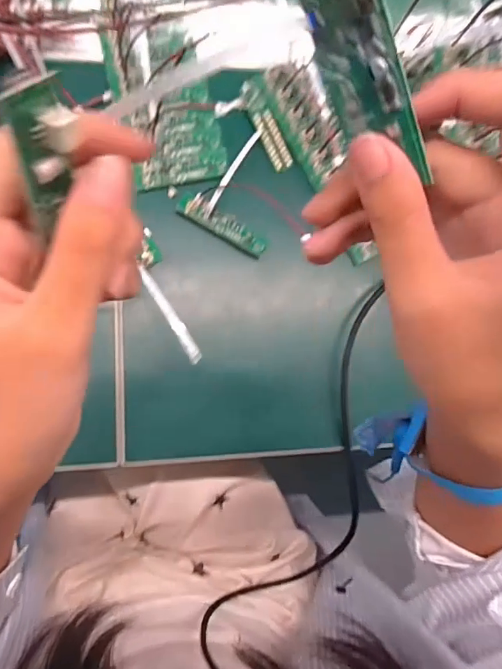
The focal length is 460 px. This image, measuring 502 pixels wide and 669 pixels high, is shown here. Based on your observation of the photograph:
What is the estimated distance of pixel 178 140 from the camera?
393mm

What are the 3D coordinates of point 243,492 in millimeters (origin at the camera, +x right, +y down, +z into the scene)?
(-9, 157, 468)

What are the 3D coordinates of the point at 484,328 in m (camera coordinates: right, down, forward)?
(0.072, -0.002, 0.149)

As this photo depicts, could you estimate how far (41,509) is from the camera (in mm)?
479

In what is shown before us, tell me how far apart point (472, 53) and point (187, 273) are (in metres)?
0.29

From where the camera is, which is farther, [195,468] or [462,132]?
[195,468]

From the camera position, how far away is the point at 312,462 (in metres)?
0.67

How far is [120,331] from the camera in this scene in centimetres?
36.6

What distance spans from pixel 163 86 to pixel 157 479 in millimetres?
358

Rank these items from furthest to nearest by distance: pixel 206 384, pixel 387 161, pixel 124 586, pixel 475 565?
pixel 124 586 → pixel 206 384 → pixel 475 565 → pixel 387 161

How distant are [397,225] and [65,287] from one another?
0.10m

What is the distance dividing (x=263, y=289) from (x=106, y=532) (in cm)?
29.5

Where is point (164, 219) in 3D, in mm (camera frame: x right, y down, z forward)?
(-74, -98, 384)

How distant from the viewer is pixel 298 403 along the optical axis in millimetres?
376

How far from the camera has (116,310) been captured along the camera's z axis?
0.37 metres

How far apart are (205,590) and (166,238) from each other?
321 mm

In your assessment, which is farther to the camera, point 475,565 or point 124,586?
point 124,586

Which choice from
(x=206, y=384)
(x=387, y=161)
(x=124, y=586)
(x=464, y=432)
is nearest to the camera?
(x=387, y=161)

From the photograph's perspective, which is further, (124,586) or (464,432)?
(124,586)

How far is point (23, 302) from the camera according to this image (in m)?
0.13

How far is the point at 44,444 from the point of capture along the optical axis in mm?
143

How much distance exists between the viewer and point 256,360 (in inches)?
14.98

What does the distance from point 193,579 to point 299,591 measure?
0.11 metres
